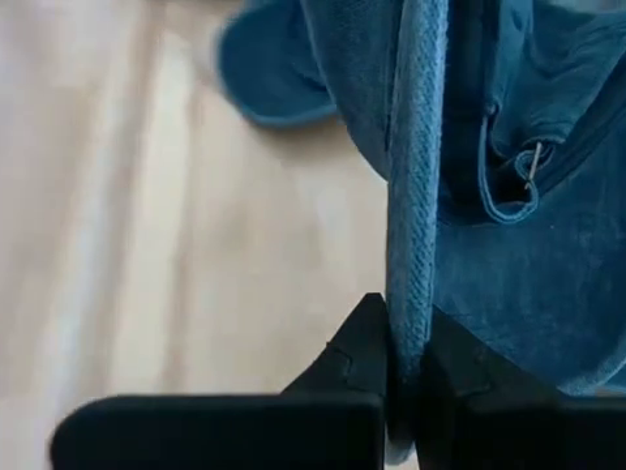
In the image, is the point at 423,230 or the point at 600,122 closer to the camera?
the point at 423,230

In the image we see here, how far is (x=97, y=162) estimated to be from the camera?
1.267 ft

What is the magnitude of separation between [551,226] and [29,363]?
329mm

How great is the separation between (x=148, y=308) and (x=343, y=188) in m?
0.205

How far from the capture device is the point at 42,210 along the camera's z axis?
0.356 meters

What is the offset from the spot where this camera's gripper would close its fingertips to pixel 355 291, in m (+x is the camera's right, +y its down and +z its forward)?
(0.018, 0.030, 0.256)

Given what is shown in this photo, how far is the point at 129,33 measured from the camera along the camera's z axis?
47.3 centimetres

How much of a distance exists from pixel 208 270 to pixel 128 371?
9.2 centimetres

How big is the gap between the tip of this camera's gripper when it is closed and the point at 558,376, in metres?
0.080

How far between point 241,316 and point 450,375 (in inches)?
11.36

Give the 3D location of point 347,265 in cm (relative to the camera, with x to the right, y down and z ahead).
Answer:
(3.2, 2.7, 37.5)

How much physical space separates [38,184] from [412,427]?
384mm

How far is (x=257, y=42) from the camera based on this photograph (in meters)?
0.460

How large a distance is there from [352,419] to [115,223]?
14.38 inches

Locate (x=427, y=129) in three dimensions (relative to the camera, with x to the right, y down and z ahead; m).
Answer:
(0.022, -0.020, 0.080)

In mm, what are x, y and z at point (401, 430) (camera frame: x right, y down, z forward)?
(17, 37, 79)

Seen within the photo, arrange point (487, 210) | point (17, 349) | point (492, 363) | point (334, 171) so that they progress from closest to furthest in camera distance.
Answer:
1. point (492, 363)
2. point (487, 210)
3. point (17, 349)
4. point (334, 171)

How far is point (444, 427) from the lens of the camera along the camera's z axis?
6.4 centimetres

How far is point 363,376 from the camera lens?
0.063m

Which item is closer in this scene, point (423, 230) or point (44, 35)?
point (423, 230)

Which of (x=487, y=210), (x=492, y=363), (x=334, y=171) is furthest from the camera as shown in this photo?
(x=334, y=171)

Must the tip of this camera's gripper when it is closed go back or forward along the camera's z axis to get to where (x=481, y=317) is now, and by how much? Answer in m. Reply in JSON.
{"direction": "forward", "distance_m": 0.035}

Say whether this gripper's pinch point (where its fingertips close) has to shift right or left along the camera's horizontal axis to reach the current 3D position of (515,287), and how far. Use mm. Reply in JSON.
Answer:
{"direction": "right", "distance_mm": 54}

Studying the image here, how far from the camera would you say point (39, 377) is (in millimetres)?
295

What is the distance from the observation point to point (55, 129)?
39.6cm

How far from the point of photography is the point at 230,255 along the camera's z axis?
1.190 feet
